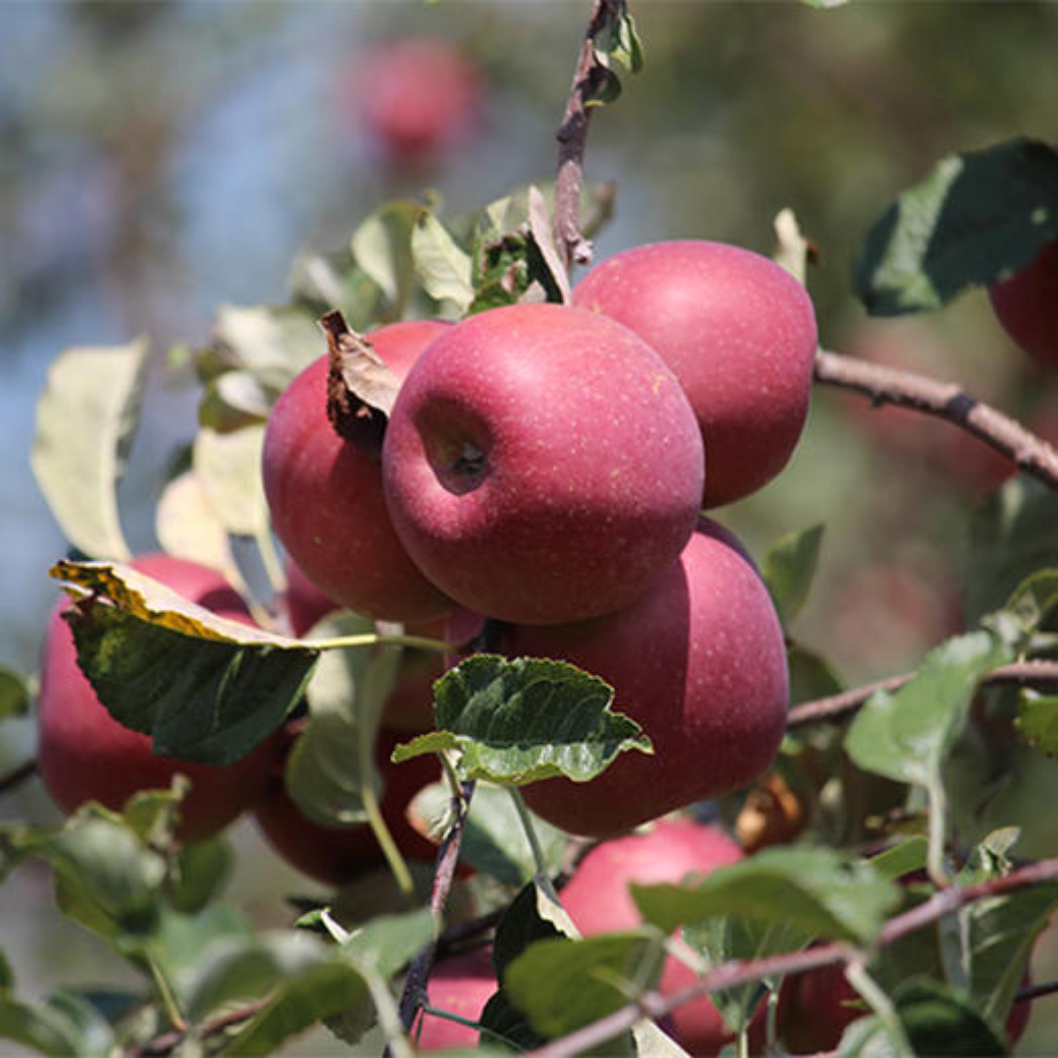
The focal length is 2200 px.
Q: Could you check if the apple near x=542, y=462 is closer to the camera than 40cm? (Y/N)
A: N
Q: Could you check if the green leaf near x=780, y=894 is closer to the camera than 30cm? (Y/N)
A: N
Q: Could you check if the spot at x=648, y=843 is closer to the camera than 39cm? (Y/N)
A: N
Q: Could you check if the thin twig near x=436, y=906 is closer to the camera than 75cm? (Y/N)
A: Y
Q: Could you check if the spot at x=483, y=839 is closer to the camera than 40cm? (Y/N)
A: N
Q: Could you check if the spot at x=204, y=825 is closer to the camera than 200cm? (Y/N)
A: Y
